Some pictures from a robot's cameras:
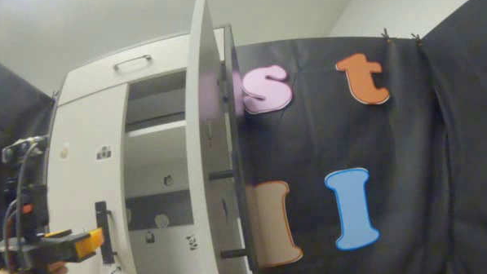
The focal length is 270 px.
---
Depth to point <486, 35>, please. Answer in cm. 53.4
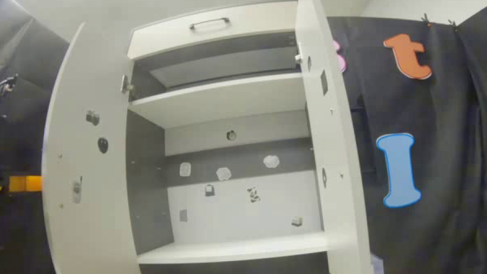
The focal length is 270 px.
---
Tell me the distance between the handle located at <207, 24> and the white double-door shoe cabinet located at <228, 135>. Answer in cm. 41.9
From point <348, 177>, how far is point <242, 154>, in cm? 58.5
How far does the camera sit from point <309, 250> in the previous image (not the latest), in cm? 77.2
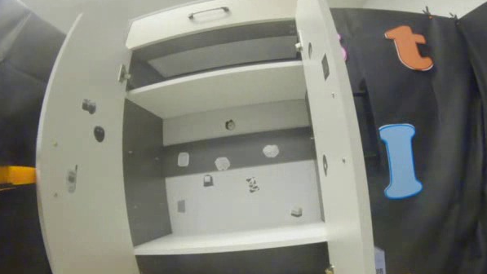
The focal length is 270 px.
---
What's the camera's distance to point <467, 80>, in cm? 77.2
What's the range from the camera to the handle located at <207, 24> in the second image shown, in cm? 71.0
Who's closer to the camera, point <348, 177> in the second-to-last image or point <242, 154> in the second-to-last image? point <348, 177> in the second-to-last image
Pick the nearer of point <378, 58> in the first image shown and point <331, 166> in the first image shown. point <331, 166> in the first image shown
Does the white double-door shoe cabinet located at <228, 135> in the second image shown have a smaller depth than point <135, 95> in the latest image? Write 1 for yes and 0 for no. 0
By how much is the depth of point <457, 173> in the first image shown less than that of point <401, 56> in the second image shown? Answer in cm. 23.4
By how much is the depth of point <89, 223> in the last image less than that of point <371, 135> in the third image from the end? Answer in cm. 37.4
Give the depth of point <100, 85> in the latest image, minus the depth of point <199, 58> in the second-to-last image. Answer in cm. -18.5
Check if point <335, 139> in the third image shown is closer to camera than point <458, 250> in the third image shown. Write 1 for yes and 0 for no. 1
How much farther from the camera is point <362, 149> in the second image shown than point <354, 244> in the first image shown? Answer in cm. 13.1
